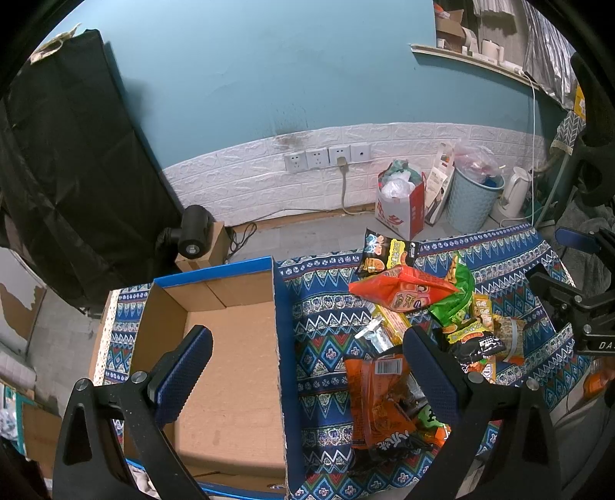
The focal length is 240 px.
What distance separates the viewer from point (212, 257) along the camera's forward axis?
0.892m

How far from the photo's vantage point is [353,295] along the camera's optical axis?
1.258ft

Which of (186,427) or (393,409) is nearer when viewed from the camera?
(393,409)

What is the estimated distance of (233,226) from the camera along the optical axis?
1078 mm

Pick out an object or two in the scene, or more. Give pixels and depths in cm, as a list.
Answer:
- barcode [389, 366]: 24.6 cm
- patterned blue cloth [323, 327]: 34.4 cm
- open cardboard box [231, 346]: 36.5 cm

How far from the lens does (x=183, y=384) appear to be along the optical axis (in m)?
0.075

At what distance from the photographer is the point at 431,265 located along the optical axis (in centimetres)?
39.8

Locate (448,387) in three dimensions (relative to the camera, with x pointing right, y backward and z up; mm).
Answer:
(49, -62, -45)

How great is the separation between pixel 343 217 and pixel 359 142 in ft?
1.154

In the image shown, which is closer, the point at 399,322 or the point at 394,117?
the point at 399,322

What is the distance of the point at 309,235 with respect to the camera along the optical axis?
101.1cm

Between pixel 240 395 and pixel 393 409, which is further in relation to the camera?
pixel 240 395

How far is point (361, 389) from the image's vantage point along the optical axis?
0.237m

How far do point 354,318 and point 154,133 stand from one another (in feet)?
3.037

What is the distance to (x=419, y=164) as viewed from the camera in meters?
0.859

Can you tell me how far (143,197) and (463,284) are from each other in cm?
96.0

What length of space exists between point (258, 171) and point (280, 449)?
2.898ft

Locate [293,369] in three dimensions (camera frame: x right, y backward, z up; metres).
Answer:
(-0.017, -0.303, -0.154)
